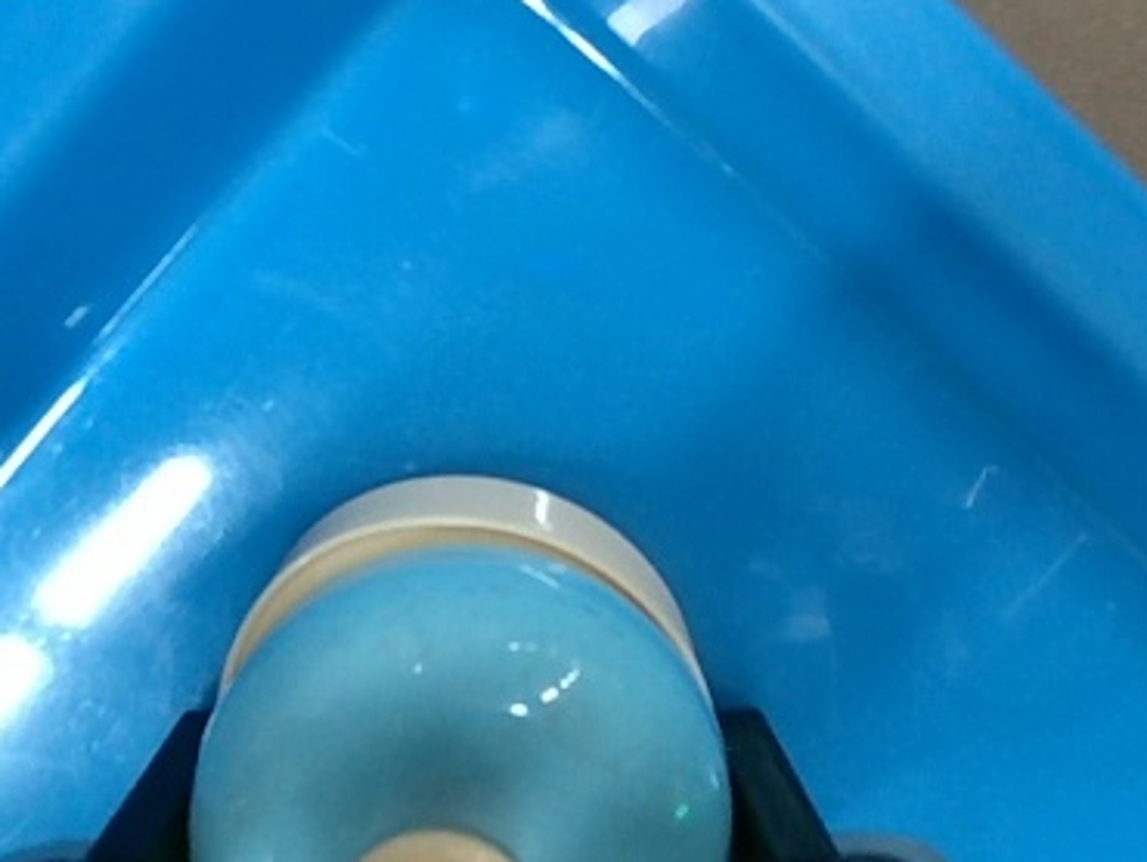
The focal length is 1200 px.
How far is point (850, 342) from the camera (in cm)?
14.4
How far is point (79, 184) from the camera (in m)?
0.124
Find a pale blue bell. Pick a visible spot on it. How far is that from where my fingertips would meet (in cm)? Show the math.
Where the fingertips would meet: pixel (473, 758), depth ≈ 16.4 cm
Pale blue bell: pixel (457, 804), depth ≈ 11.1 cm
Ahead = object depth − fingertip depth = 11.1 − 16.4 = -5.3 cm
Right of the fingertips ≈ 0.2 cm
Down from the fingertips ≈ -1.5 cm
Total distance = √(ahead² + right² + down²) = √((-5.3)² + 0.2² + (-1.5)²) = 5.5 cm
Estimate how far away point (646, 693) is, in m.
0.119
